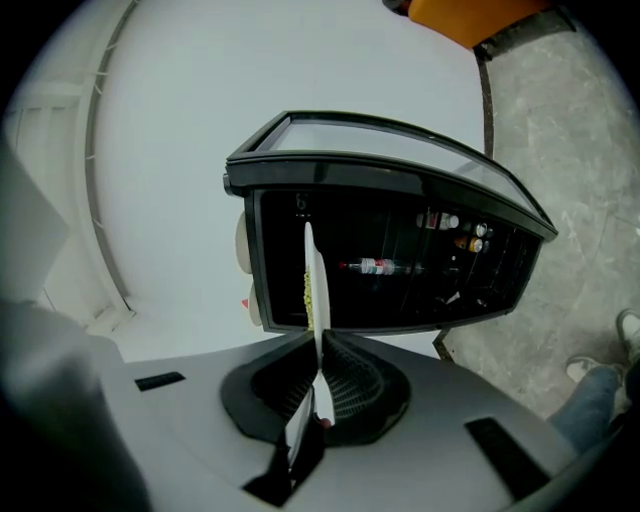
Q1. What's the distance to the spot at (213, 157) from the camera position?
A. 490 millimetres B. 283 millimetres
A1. A

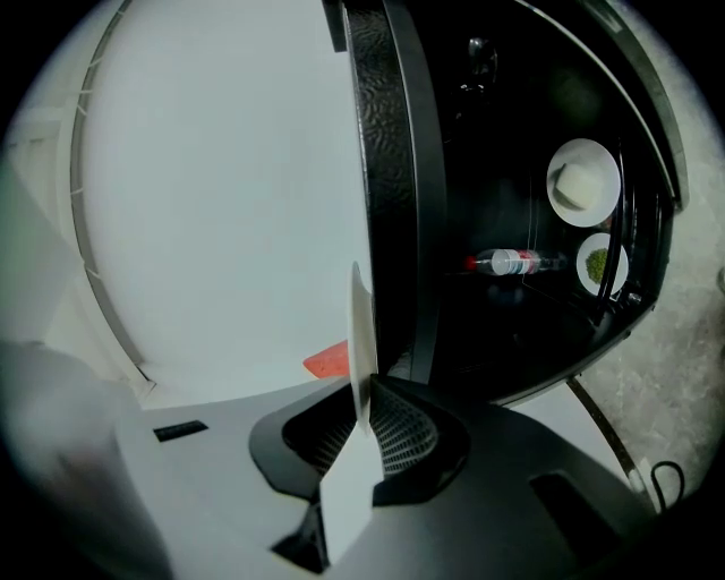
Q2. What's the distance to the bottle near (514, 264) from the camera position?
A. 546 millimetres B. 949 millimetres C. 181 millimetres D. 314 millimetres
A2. D

